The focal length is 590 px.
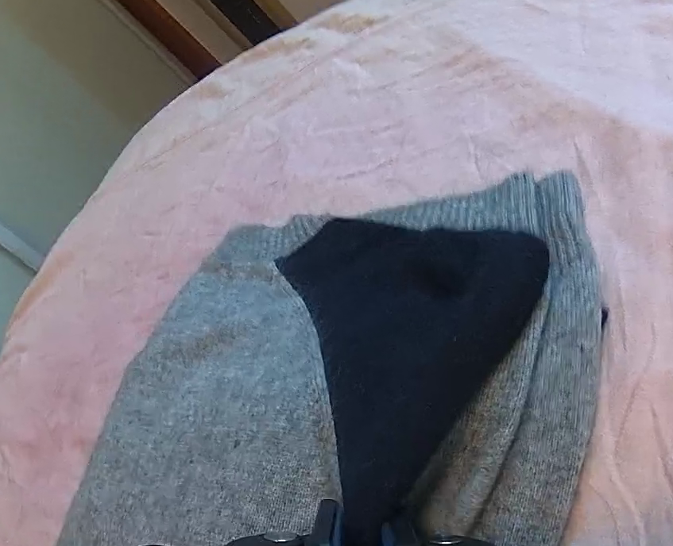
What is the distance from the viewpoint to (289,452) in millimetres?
163

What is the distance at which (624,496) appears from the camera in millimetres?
135

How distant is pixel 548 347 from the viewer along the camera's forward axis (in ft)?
0.520

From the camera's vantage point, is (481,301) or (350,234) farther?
(350,234)

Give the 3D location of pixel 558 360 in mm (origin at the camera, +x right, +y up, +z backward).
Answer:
(62, -23, -155)

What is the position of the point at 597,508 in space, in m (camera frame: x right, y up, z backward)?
(0.070, -0.061, -0.137)

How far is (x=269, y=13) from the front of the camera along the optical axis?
1154 mm

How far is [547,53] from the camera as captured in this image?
30.3 cm

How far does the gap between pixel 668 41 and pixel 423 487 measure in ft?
0.828

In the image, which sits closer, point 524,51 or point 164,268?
point 524,51

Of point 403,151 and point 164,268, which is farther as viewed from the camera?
point 164,268

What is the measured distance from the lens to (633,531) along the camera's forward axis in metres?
0.127

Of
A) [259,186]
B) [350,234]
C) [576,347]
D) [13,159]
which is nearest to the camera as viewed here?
[576,347]

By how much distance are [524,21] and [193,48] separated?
1279 mm

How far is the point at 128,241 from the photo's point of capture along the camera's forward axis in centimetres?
52.8

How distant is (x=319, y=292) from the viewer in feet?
0.710

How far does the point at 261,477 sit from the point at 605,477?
98 mm

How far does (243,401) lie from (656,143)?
0.608 feet

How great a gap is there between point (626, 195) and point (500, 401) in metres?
0.105

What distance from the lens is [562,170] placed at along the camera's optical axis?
0.232m

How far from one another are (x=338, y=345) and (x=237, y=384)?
3.9 cm

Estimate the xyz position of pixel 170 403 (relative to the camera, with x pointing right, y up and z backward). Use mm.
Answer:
(-62, -47, -209)

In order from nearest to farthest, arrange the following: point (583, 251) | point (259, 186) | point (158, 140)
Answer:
point (583, 251) → point (259, 186) → point (158, 140)
